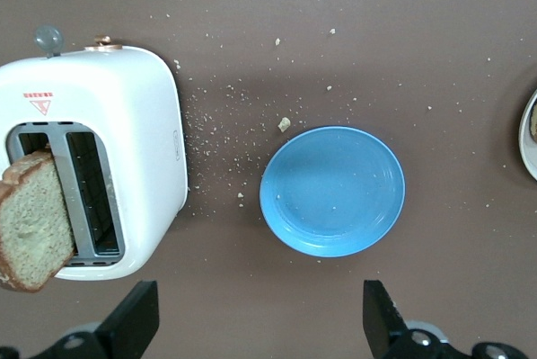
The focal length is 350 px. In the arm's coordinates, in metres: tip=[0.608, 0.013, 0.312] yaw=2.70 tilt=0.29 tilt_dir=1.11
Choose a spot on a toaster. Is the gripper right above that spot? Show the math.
Toaster: pixel (100, 103)
Going straight down, the gripper lands at: (276, 115)
Offset right in the image: about -0.144 m
Offset up in the image: about 0.056 m
Image right, in the arm's axes = (cos(yaw), sin(yaw)) = (cos(2.70), sin(2.70)) = (-0.904, 0.427)
Image up, in the arm's axes = (-sin(yaw), cos(yaw)) = (-0.427, -0.904)
Move = offset right * image right + offset up * image up = -0.144 * (-0.904, 0.427) + 0.056 * (-0.427, -0.904) = (0.106, -0.112) m
Goal = tip + move = (0.608, 0.013) + (0.106, -0.112) = (0.714, -0.099) m
Length of the move = sqrt(0.106^2 + (-0.112)^2) = 0.154 m
Lined up (within 0.02 m)? 0.154 >= 0.02, so no
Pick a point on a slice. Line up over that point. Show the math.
Slice: pixel (34, 244)
Going straight down, the gripper lands at: (276, 115)
Offset right in the image: about -0.205 m
Offset up in the image: about -0.056 m
Image right, in the arm's axes = (cos(yaw), sin(yaw)) = (cos(2.70), sin(2.70)) = (-0.904, 0.427)
Image up, in the arm's axes = (-sin(yaw), cos(yaw)) = (-0.427, -0.904)
Move = offset right * image right + offset up * image up = -0.205 * (-0.904, 0.427) + (-0.056) * (-0.427, -0.904) = (0.209, -0.037) m
Goal = tip + move = (0.608, 0.013) + (0.209, -0.037) = (0.817, -0.024) m
Length of the move = sqrt(0.209^2 + (-0.037)^2) = 0.212 m
Lined up before the move (within 0.02 m)? 0.212 >= 0.02, so no
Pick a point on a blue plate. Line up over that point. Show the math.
Blue plate: pixel (331, 194)
Going straight down, the gripper lands at: (276, 115)
Offset right in the image: about 0.074 m
Offset up in the image: about -0.115 m
Image right, in the arm's axes = (cos(yaw), sin(yaw)) = (cos(2.70), sin(2.70)) = (-0.904, 0.427)
Image up, in the arm's axes = (-sin(yaw), cos(yaw)) = (-0.427, -0.904)
Move = offset right * image right + offset up * image up = 0.074 * (-0.904, 0.427) + (-0.115) * (-0.427, -0.904) = (-0.018, 0.136) m
Goal = tip + move = (0.608, 0.013) + (-0.018, 0.136) = (0.590, 0.149) m
Length of the move = sqrt((-0.018)^2 + 0.136^2) = 0.137 m
Lined up before the move (within 0.02 m)? 0.137 >= 0.02, so no
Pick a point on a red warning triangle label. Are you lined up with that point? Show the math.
Red warning triangle label: pixel (42, 104)
Going straight down, the gripper lands at: (276, 115)
Offset right in the image: about -0.191 m
Offset up in the image: about 0.057 m
Image right, in the arm's axes = (cos(yaw), sin(yaw)) = (cos(2.70), sin(2.70)) = (-0.904, 0.427)
Image up, in the arm's axes = (-sin(yaw), cos(yaw)) = (-0.427, -0.904)
Move = offset right * image right + offset up * image up = -0.191 * (-0.904, 0.427) + 0.057 * (-0.427, -0.904) = (0.148, -0.133) m
Goal = tip + move = (0.608, 0.013) + (0.148, -0.133) = (0.756, -0.120) m
Length of the move = sqrt(0.148^2 + (-0.133)^2) = 0.199 m
Lined up (within 0.02 m)? 0.199 >= 0.02, so no
